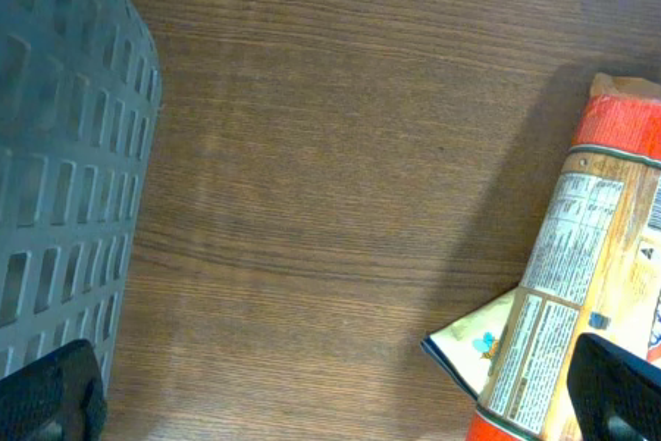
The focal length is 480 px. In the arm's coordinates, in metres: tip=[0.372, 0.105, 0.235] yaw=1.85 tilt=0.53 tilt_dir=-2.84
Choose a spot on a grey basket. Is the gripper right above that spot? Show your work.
Grey basket: at (15, 81)
Where the gripper would land: (341, 267)
Gap right in the image ≈ -0.113 m
Gap up in the image ≈ 0.077 m
Image right, in the arm's axes = (cos(yaw), sin(yaw)) = (cos(1.85), sin(1.85)) = (-0.276, 0.961)
Image up, in the arm's axes = (-sin(yaw), cos(yaw)) = (-0.961, -0.276)
Move = gap right × image right + gap up × image up = -0.113 × (-0.276, 0.961) + 0.077 × (-0.961, -0.276) = (-0.043, -0.130) m
Target = tip + move = (0.372, 0.105) + (-0.043, -0.130) = (0.329, -0.025) m
Distance to move = √((-0.043)² + (-0.130)²) = 0.137 m
Lined up (within 0.02 m)? 0.137 ≥ 0.02, so no
